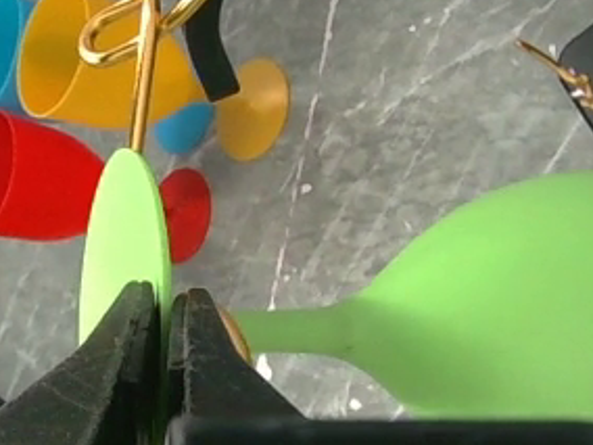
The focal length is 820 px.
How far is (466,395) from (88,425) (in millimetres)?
116

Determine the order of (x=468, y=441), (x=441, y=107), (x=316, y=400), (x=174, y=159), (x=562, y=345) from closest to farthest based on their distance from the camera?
(x=468, y=441) < (x=562, y=345) < (x=441, y=107) < (x=316, y=400) < (x=174, y=159)

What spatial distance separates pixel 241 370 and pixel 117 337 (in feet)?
0.071

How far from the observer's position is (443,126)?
0.478 metres

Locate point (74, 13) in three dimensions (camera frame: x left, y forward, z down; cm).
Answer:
(13.9, 49.9, -13.1)

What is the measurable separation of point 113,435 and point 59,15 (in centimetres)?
46.8

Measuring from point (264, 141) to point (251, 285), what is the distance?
10.1 cm

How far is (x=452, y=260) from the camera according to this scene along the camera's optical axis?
0.608 ft

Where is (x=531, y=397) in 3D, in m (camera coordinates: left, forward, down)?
(-0.048, 0.176, 0.036)

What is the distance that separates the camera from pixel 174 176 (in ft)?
2.092

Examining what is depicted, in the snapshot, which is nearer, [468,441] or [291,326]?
[468,441]

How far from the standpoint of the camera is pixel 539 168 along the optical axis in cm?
43.5

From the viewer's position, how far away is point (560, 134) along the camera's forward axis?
429 millimetres

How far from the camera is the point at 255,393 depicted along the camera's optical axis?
91 millimetres

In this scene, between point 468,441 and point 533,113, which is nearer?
point 468,441

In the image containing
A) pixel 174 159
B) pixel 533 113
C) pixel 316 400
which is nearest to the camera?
pixel 533 113

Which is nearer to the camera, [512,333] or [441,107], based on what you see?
[512,333]

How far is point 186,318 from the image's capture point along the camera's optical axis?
0.119m

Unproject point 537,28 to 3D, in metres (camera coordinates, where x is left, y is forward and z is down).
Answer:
(-0.126, 0.447, -0.103)

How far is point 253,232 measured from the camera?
573mm

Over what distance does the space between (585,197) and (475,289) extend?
3.3 cm

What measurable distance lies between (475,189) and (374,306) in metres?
0.288

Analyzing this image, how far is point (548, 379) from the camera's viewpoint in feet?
0.571
